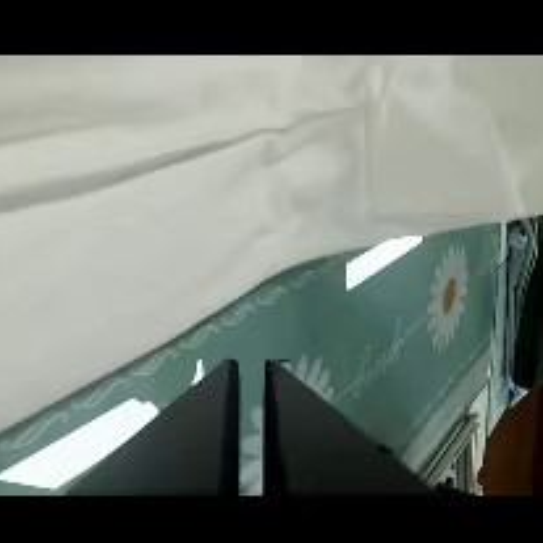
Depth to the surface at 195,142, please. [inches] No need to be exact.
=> about 13 inches
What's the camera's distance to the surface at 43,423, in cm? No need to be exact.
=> about 26 centimetres
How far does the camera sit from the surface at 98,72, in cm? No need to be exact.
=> about 26 centimetres
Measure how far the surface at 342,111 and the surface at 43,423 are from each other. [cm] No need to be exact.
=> about 28 centimetres
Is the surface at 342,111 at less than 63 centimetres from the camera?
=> yep
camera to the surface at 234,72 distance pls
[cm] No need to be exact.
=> about 34 centimetres
